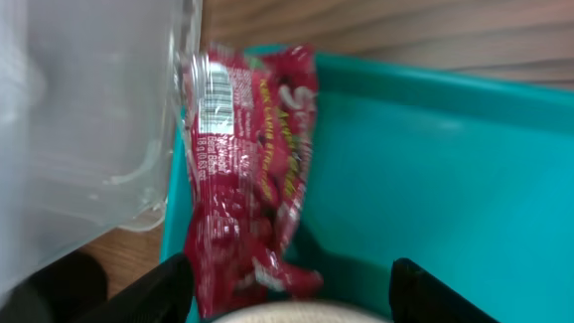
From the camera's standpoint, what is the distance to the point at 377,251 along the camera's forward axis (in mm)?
163

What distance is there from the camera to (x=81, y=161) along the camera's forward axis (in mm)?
206

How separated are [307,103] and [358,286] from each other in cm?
10.1

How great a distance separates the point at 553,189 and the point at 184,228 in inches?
7.15

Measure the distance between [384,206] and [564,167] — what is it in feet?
0.257

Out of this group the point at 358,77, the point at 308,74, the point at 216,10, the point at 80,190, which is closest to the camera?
the point at 308,74

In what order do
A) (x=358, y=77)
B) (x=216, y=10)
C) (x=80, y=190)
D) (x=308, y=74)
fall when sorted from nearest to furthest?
(x=308, y=74)
(x=358, y=77)
(x=216, y=10)
(x=80, y=190)

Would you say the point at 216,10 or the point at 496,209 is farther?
the point at 216,10

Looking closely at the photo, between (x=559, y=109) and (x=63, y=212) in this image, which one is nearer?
(x=559, y=109)

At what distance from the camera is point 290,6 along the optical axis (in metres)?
0.164

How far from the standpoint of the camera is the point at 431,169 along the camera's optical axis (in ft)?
0.497

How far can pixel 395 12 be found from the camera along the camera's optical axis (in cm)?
15.1

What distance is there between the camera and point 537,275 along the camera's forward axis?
14.5 centimetres

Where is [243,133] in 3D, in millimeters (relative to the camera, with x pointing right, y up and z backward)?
(-20, 13, -151)

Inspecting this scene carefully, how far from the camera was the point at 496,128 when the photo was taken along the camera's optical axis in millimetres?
142

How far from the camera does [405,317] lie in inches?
3.35

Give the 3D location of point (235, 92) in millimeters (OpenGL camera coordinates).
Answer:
(-23, 31, -146)

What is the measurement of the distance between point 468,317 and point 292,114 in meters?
0.093

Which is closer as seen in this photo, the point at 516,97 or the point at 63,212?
the point at 516,97

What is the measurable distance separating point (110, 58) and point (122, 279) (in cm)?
14.1

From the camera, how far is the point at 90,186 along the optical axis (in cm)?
20.7

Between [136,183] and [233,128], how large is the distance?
3.35 inches

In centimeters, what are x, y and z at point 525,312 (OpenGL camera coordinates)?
(11.2, -7.1, -14.8)
